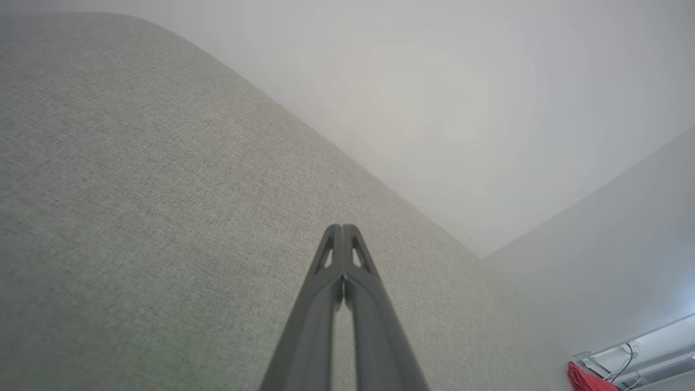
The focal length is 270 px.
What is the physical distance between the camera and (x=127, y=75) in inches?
9.61

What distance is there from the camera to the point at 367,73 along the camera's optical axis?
0.551 meters

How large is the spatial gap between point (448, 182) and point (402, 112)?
0.742 feet

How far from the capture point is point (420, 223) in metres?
0.445

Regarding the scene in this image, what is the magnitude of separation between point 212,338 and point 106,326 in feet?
0.169

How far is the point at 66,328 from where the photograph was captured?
0.116 meters

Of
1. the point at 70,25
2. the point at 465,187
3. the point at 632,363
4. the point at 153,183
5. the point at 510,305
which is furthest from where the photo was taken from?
the point at 632,363

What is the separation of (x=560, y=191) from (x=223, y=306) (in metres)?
0.826

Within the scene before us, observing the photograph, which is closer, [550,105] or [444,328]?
[444,328]

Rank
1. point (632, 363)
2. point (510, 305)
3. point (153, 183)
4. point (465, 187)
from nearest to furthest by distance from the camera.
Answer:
1. point (153, 183)
2. point (510, 305)
3. point (465, 187)
4. point (632, 363)

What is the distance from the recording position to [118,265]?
14.5cm

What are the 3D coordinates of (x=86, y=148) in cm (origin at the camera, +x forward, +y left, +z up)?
(17.4, 17.9, 4.0)

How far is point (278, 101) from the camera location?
1.945 feet

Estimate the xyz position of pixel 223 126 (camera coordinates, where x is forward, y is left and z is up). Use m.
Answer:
(0.278, 0.131, 0.086)

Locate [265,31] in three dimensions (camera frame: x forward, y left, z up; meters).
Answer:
(0.517, 0.164, 0.348)

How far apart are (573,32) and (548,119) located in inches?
6.68

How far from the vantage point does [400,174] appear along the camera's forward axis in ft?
2.239

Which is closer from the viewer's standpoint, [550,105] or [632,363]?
[550,105]

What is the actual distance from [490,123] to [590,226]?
1.563 feet

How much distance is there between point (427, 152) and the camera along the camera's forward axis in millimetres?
645

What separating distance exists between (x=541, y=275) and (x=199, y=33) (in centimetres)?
116.3

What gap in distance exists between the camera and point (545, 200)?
70.2cm
